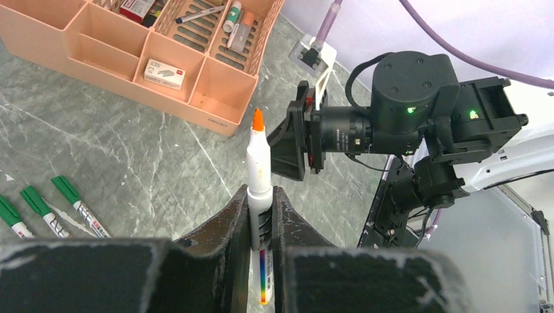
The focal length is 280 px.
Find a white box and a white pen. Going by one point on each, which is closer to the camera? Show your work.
White box: at (162, 74), depth ≈ 41.8 cm
White pen: at (259, 151), depth ≈ 9.8 cm
Depths: 9.8 < 41.8
Answer: white pen
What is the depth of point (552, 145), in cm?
36.8
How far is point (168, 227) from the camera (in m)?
0.379
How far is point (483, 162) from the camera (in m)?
0.418
